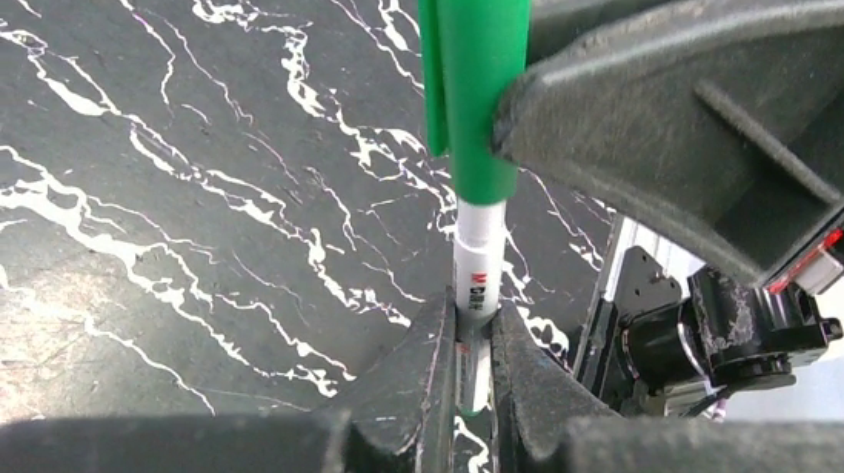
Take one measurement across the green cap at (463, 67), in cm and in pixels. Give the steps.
True size ~ 1.4 cm
Endpoints: (423, 67), (525, 67)
Size in the image = 525 - 423 = 102 px
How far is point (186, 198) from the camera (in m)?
0.309
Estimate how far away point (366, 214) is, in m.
0.375
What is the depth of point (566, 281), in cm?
46.8
